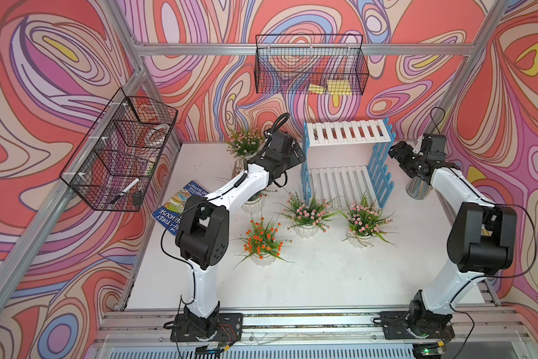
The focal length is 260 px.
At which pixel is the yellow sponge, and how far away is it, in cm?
(333, 89), 85.0 cm
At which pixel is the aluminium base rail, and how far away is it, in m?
(511, 341), 0.730 m
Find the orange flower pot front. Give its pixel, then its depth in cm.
(259, 245), 75.2 cm
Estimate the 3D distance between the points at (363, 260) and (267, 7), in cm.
89.7
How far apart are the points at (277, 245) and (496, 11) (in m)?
1.00
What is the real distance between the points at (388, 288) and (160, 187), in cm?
96.0
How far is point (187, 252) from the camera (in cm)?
53.3
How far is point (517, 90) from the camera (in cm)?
75.6
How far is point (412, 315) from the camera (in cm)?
67.9
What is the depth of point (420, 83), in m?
1.05
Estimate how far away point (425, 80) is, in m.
1.04
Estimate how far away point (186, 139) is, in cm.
125.1
